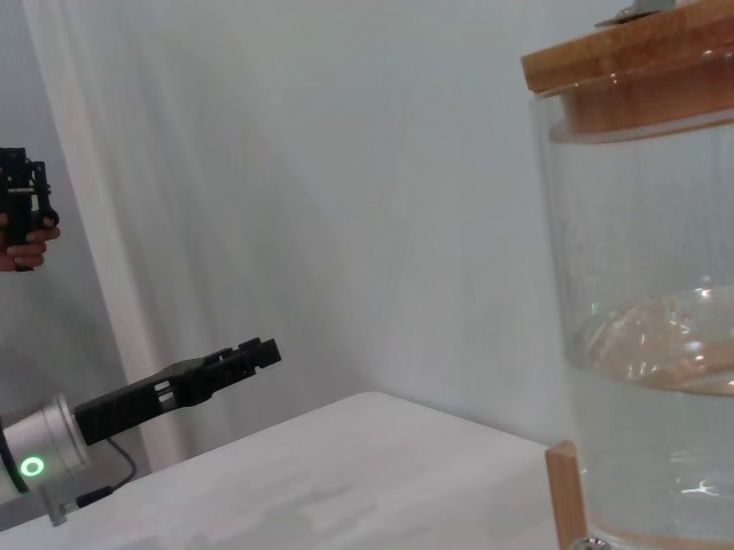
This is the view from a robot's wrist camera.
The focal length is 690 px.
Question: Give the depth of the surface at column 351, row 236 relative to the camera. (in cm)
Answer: The camera is 86 centimetres from the surface at column 351, row 236.

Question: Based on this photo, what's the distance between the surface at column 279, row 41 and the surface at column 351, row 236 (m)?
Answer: Just about 0.26 metres.

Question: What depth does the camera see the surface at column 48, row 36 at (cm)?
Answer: Depth: 132 centimetres.

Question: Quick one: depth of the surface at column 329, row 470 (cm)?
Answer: 72 centimetres, roughly.

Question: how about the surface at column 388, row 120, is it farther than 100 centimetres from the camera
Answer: No

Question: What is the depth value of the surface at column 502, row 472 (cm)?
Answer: The depth is 66 centimetres.

